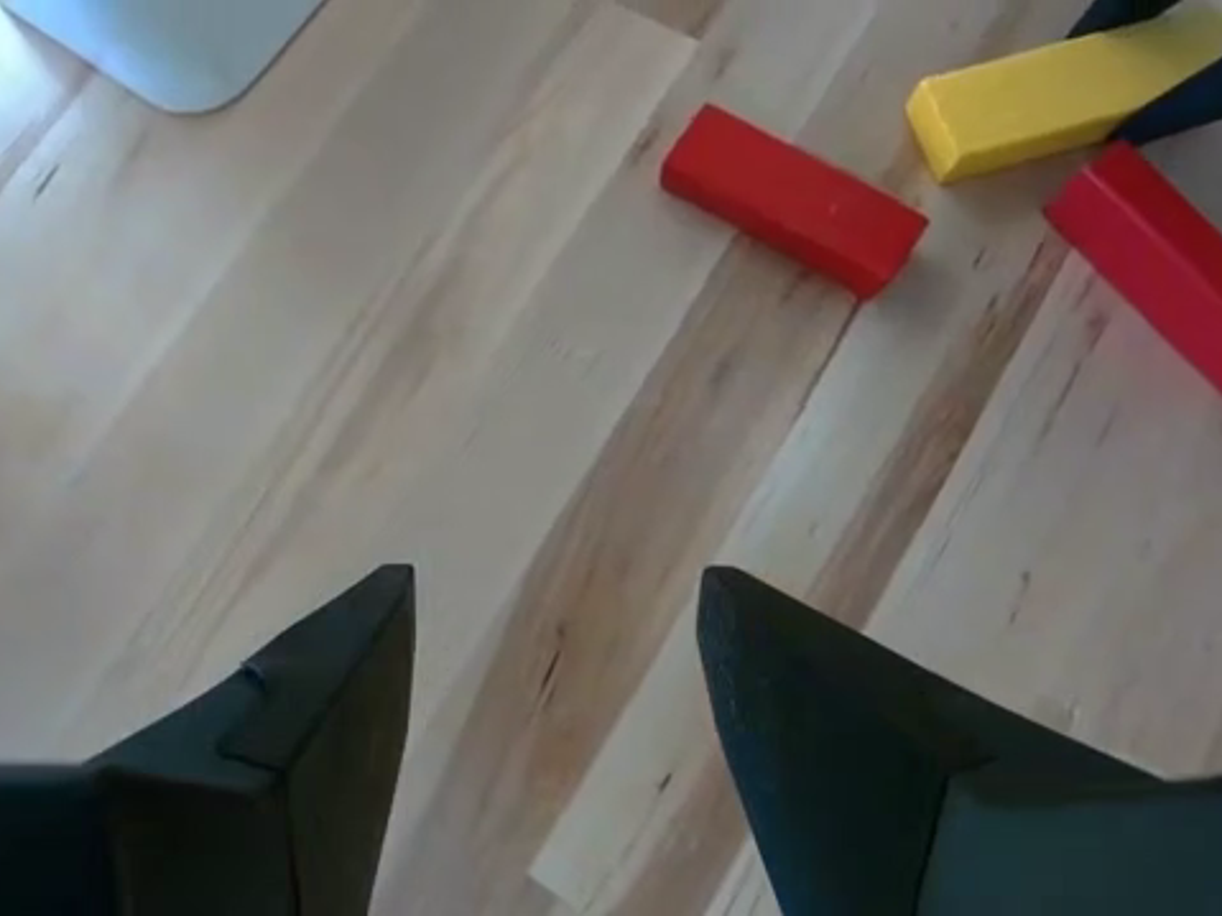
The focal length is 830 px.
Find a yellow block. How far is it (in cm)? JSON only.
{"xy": [1037, 103], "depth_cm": 24.2}
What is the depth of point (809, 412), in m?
0.24
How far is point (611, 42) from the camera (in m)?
0.28
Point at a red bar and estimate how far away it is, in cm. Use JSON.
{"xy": [799, 202], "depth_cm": 24.3}
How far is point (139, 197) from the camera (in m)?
0.28
